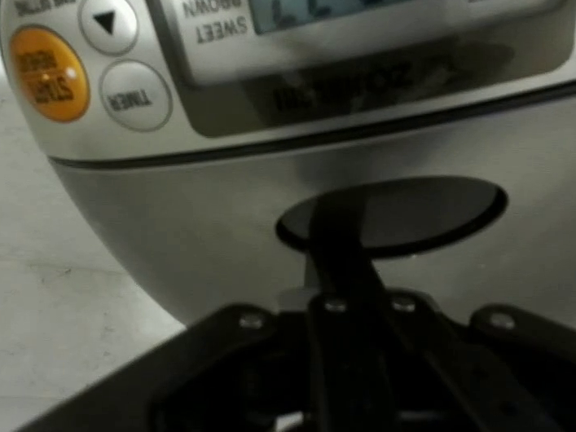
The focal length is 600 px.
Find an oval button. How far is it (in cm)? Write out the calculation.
Pixel: (46, 63)
Endpoints: (28, 27), (71, 121)
Span in the image = √((71 − 28)² + (121 − 27)²) = 103 px
Physical span ≈ 2.5 cm
Depth = focal length × physical span ÷ span in the image = 600 × 2.5 ÷ 103 = 14.6 cm
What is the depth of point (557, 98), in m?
0.132
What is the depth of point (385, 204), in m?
0.163
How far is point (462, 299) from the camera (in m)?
0.196
